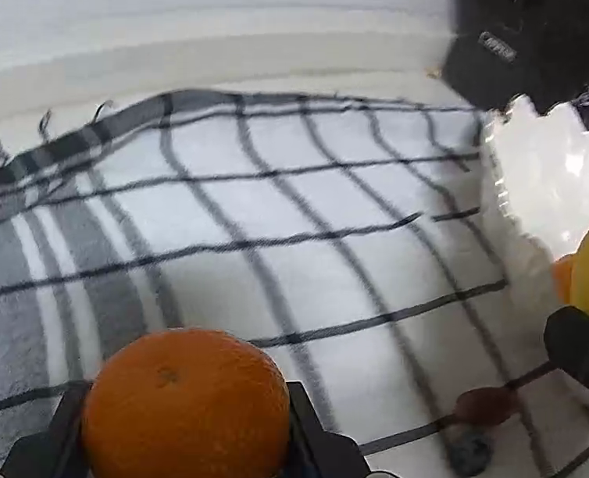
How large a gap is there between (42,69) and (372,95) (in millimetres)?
279

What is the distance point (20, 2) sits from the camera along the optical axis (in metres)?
0.272

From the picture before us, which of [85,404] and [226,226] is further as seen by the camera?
[226,226]

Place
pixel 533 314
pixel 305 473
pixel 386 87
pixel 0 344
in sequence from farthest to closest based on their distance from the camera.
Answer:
1. pixel 386 87
2. pixel 533 314
3. pixel 0 344
4. pixel 305 473

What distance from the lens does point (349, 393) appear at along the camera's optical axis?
0.215 meters

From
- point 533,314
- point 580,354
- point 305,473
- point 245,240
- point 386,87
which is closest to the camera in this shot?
point 305,473

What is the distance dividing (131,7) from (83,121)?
0.321 ft

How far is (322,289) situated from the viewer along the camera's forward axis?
25.4 centimetres

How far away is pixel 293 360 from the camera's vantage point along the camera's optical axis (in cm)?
22.1

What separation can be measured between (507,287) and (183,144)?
23.3 cm

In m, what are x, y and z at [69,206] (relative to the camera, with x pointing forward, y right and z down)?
(0.259, -0.130, -0.020)

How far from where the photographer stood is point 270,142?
13.10 inches

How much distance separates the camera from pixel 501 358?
0.248 m

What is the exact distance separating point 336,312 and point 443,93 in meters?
0.319

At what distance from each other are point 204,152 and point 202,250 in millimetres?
86

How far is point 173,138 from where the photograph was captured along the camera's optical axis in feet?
1.041

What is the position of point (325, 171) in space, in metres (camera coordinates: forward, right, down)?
(0.325, 0.022, -0.045)

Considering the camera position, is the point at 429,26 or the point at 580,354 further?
the point at 429,26

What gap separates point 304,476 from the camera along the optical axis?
8.5cm

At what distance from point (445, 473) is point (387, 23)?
396 millimetres

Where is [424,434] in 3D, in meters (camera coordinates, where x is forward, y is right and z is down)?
(0.208, 0.065, 0.089)

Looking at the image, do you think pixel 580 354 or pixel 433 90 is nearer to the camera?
pixel 580 354

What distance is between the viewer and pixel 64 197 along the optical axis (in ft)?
0.858
